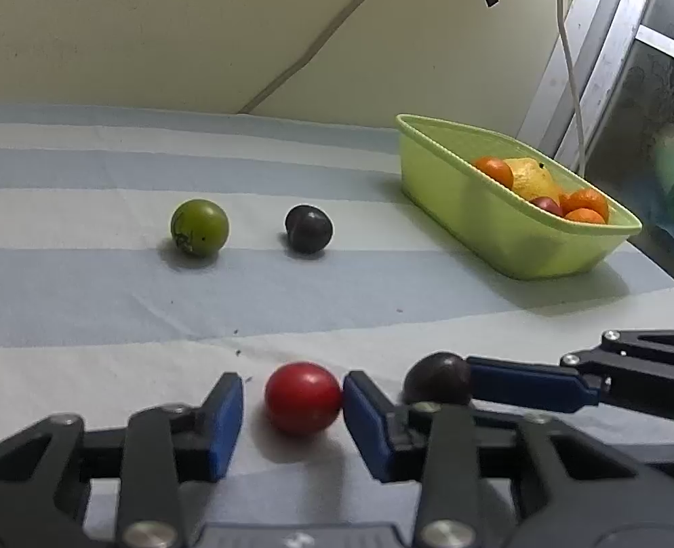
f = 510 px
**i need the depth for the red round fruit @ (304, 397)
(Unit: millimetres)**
About 153 millimetres.

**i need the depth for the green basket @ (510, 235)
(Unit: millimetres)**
About 302 millimetres.

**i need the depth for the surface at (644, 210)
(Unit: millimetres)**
About 614 millimetres.

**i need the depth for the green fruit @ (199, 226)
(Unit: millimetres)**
About 223 millimetres.

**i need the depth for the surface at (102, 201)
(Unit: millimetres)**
About 249 millimetres.

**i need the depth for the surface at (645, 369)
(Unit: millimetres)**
About 165 millimetres.

